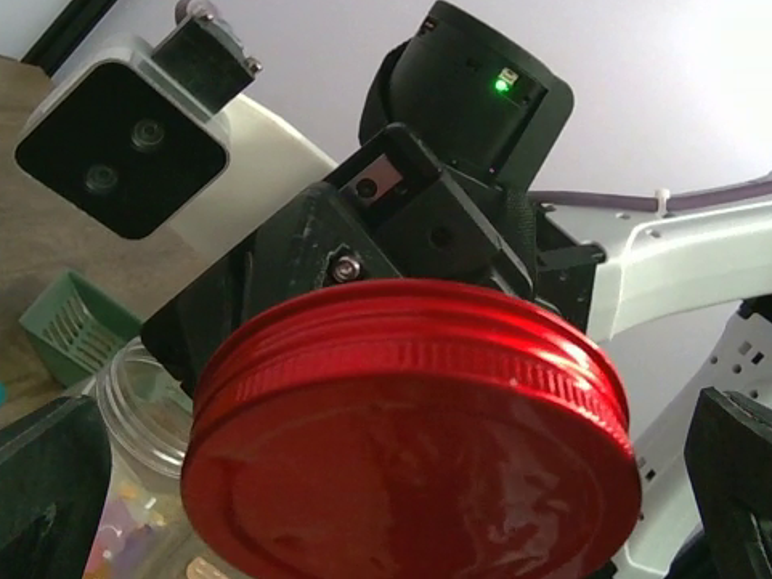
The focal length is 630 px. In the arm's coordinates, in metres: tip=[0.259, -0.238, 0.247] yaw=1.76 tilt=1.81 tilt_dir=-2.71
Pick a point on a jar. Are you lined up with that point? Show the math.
Jar: at (146, 541)
Where the gripper would land if lowered vertically: below the image
Gap right in the image ~ 0.006 m
Gap up in the image ~ 0.142 m
Image right, in the arm's axes = (cos(yaw), sin(yaw)) = (cos(1.76), sin(1.76)) = (-0.188, 0.982)
Image up, in the arm's axes = (-sin(yaw), cos(yaw)) = (-0.982, -0.188)
Move = gap right * image right + gap up * image up = 0.006 * (-0.188, 0.982) + 0.142 * (-0.982, -0.188) = (-0.141, -0.021) m
Target = tip + move = (0.259, -0.238) + (-0.141, -0.021) = (0.118, -0.259) m
Distance to move = sqrt((-0.141)**2 + (-0.021)**2) = 0.143 m
Lined up (within 0.02 m)? 0.143 >= 0.02, so no
